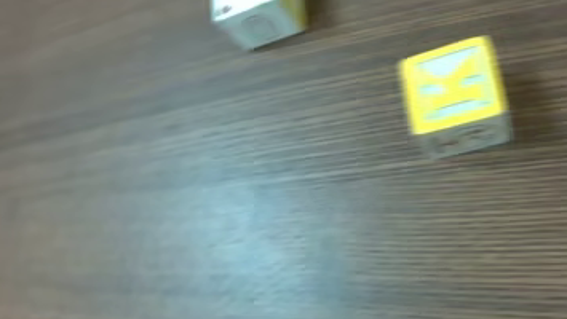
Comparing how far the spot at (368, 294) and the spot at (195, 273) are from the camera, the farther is the spot at (195, 273).
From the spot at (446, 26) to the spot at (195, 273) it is 15.4 cm.
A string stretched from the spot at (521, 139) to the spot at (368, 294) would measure 8.2 cm.
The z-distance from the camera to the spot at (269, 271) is 22.1 cm.
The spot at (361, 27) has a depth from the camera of 23.4 cm.
